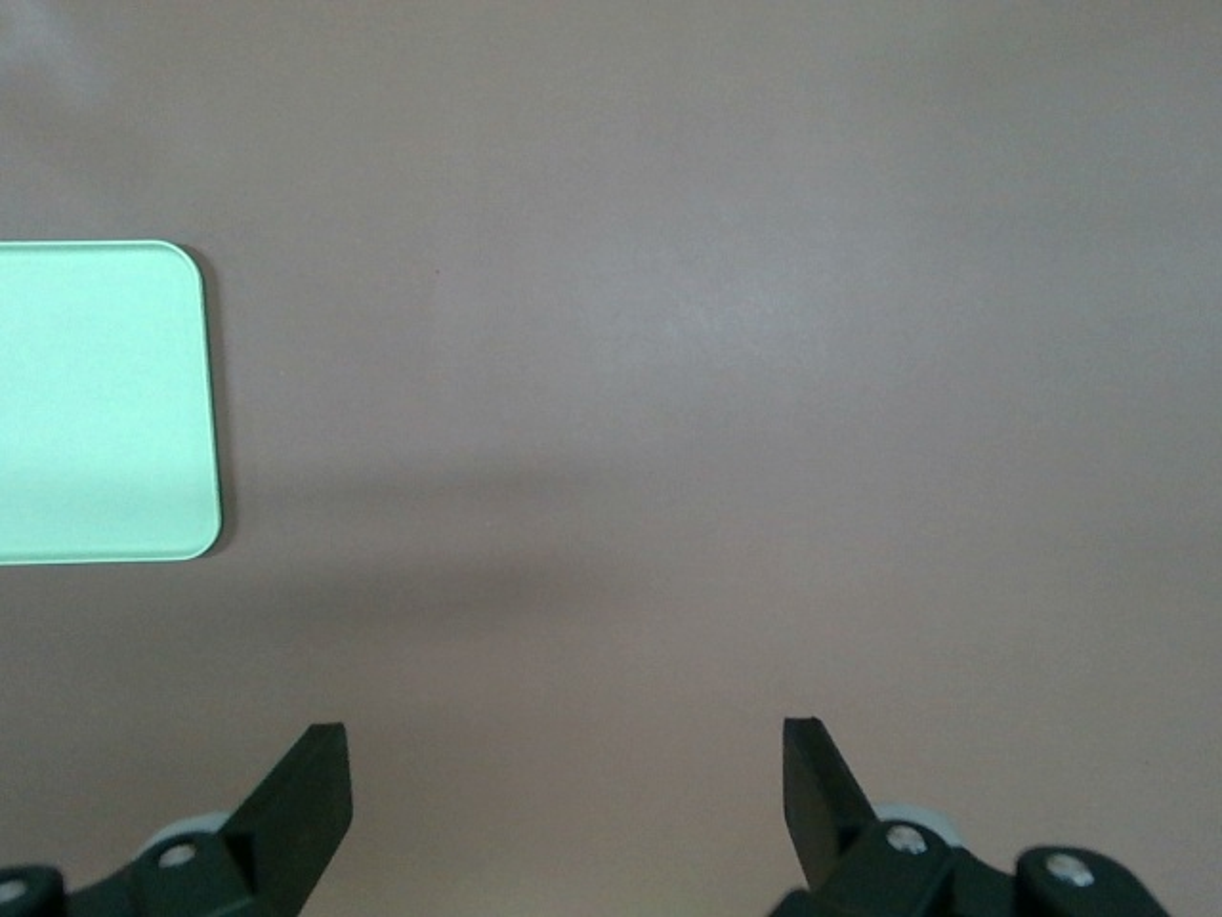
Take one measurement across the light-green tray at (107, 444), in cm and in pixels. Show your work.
Actual size ~ 26.6 cm
Opposite edges: (110, 243), (110, 560)
Size in pixels = 560 - 243 = 317 px
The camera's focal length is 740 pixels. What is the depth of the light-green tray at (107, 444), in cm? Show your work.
Depth = focal length * actual size / size in pixels = 740 * 26.6 / 317 = 62.1 cm
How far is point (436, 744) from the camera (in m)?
0.660
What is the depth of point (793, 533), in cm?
64.4
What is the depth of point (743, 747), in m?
0.666
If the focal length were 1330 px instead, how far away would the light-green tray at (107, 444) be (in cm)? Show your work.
Depth = focal length * actual size / size in pixels = 1330 * 26.6 / 317 = 111.6 cm
